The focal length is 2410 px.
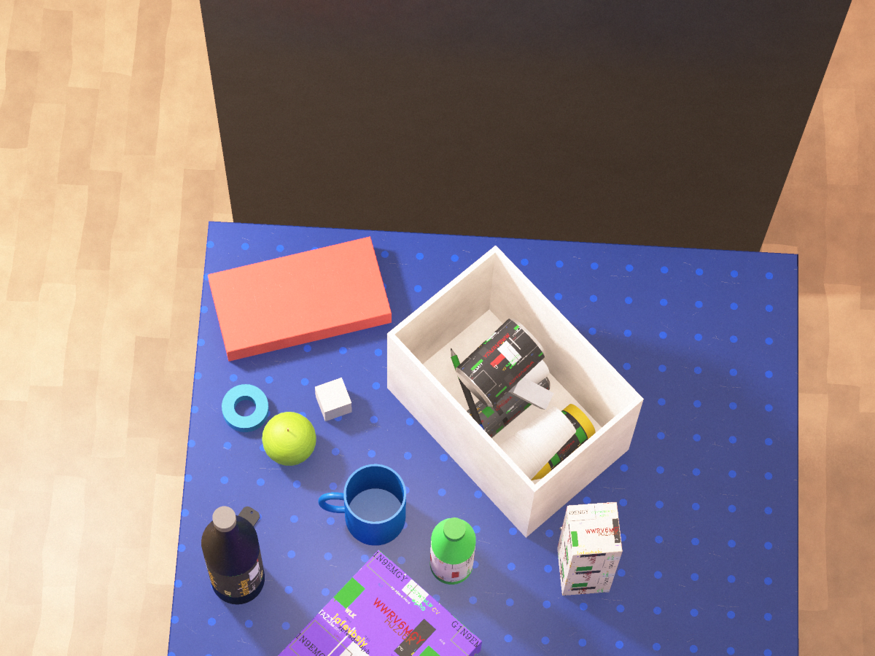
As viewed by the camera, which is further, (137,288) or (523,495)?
(137,288)

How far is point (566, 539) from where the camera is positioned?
128.35 inches

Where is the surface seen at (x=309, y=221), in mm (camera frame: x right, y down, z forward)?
(-218, -180, 4095)

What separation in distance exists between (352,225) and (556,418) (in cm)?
85.9

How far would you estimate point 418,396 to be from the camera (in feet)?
11.10

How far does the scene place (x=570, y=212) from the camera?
4000mm

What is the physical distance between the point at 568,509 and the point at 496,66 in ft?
2.31

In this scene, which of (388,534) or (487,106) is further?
(487,106)

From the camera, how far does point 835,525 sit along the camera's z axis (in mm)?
4160

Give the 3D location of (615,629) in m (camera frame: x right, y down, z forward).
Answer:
(0.249, 0.423, 3.375)

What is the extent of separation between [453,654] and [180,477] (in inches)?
39.57

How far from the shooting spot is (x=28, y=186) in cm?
436.2

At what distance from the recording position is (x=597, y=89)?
357.6cm

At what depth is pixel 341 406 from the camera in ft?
11.30

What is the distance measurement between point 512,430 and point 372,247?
341 mm

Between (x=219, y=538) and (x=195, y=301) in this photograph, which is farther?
(x=195, y=301)

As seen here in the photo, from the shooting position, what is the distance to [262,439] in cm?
341.9
